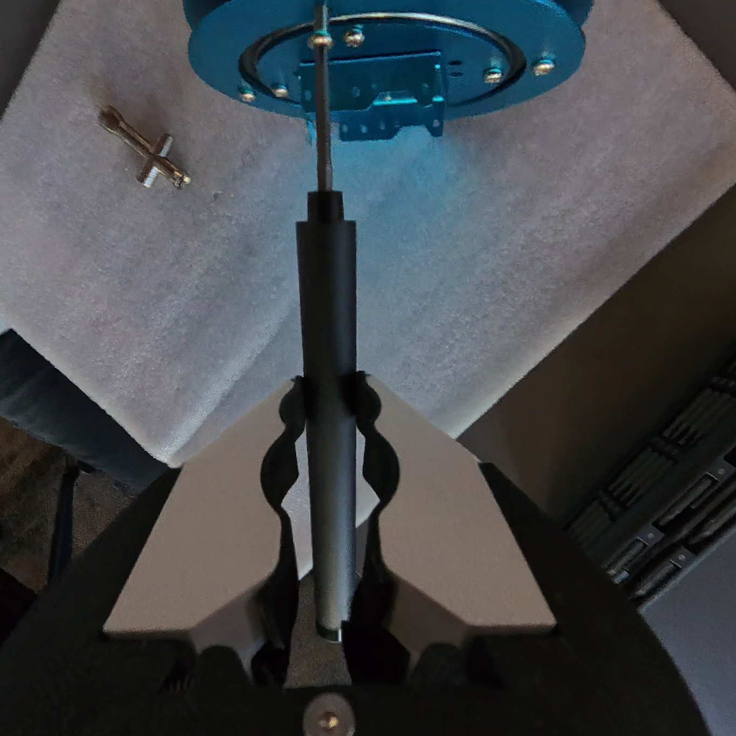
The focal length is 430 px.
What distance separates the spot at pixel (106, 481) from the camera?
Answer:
About 1.036 m.
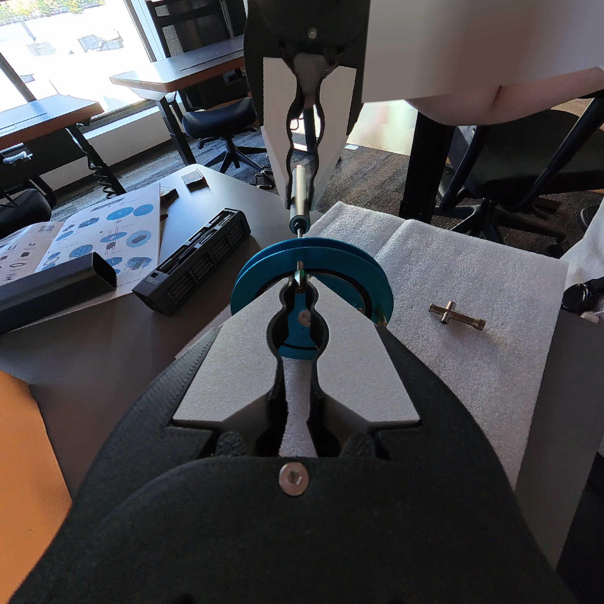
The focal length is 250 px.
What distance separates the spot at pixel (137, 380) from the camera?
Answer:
About 0.254 m.
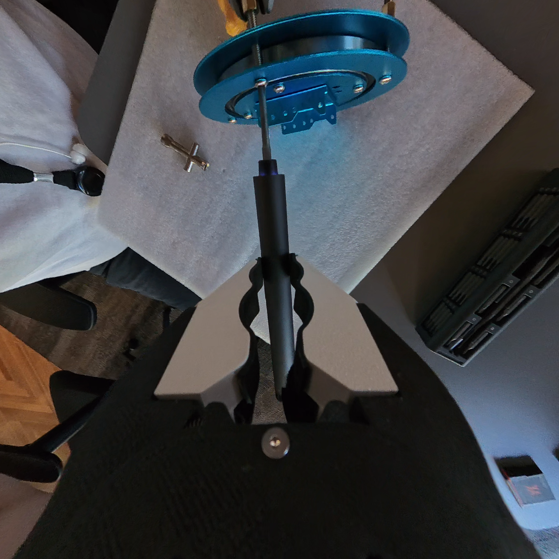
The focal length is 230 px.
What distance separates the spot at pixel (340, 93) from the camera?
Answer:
About 0.135 m.
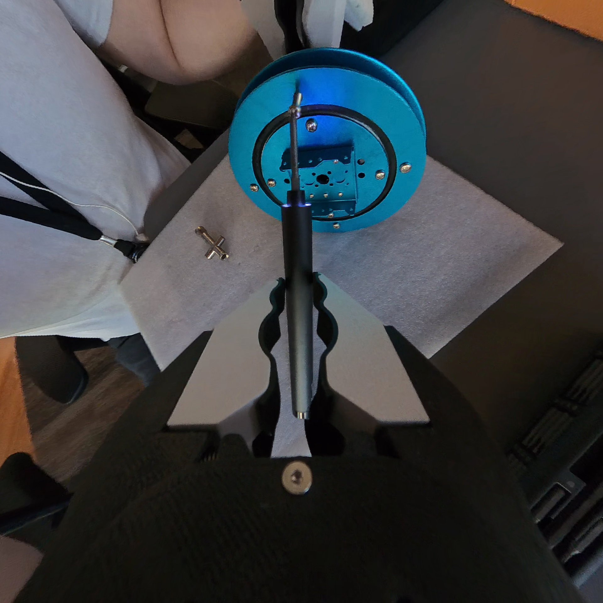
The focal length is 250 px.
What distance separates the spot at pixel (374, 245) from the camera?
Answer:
About 0.206 m.
